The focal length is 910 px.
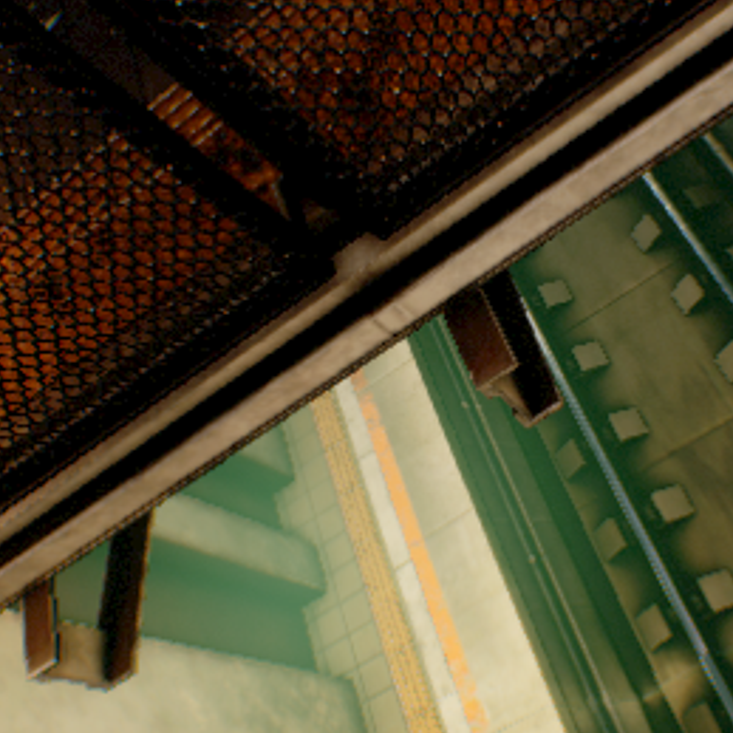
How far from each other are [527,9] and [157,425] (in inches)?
60.1

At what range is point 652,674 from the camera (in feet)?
28.8

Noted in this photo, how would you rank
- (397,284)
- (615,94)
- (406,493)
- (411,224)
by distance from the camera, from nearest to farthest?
(615,94)
(411,224)
(397,284)
(406,493)

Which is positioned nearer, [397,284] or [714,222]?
[397,284]

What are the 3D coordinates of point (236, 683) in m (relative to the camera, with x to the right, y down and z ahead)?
(-1.03, 2.60, 7.60)

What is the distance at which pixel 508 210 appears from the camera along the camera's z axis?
7.85 feet

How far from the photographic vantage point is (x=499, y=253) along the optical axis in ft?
7.67

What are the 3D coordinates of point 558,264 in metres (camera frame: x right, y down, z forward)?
(2.44, -1.28, 11.10)

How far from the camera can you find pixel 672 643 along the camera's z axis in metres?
8.61

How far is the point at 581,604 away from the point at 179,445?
743 centimetres

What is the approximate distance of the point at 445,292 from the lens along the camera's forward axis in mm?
2401

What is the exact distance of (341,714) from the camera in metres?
8.55

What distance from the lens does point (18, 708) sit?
5820mm

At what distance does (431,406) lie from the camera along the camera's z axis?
32.3ft

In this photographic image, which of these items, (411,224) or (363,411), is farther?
(363,411)

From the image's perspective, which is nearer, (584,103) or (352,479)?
(584,103)

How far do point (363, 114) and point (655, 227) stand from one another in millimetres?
8601

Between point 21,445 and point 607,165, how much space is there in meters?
1.73

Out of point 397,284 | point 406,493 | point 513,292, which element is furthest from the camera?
point 406,493

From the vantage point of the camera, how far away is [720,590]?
8438 mm

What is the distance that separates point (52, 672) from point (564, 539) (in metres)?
7.37

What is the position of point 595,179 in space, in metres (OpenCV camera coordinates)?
(0.58, -0.47, 2.22)

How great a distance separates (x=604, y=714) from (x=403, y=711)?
188 cm
